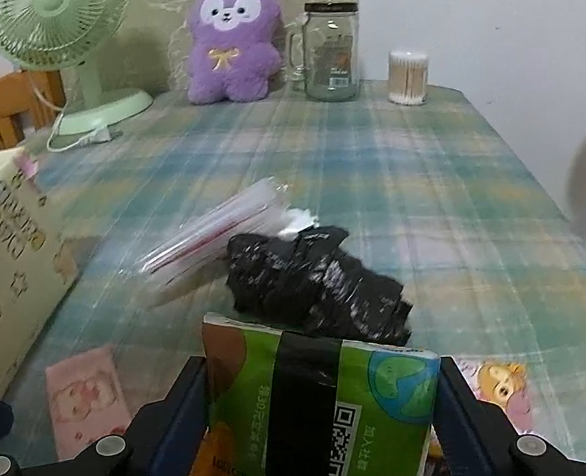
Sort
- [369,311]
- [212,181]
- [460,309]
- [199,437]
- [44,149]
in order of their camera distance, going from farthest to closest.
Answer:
[44,149] → [212,181] → [460,309] → [369,311] → [199,437]

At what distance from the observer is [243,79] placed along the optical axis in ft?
1.807

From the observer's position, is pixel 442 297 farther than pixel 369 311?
Yes

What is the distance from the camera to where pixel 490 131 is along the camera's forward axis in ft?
1.457

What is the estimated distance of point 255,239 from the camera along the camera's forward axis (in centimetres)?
22.0

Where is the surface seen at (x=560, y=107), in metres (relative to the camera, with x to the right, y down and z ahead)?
(0.481, -0.248, 0.603)

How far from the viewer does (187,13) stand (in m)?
0.598

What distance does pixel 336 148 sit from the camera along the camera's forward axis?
40.3 cm

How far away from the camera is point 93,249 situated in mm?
284

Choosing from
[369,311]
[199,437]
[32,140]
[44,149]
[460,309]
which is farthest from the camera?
[32,140]

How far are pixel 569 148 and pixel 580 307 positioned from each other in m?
0.606

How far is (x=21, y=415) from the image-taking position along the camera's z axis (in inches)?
6.51

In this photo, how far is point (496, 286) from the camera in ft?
0.734

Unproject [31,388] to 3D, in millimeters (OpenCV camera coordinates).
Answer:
(-146, 80, 181)

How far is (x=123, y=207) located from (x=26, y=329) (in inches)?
6.23

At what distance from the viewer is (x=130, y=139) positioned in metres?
0.481

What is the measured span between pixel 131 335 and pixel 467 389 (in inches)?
7.20

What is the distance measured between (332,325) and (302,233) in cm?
4.8

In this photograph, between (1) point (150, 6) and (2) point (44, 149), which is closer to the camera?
(2) point (44, 149)

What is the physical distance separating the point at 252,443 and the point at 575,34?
773 millimetres

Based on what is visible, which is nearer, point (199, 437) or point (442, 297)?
point (199, 437)

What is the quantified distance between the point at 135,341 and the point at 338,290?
115mm

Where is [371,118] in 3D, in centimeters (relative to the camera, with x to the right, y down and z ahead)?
(9.4, -14.7, 48.0)
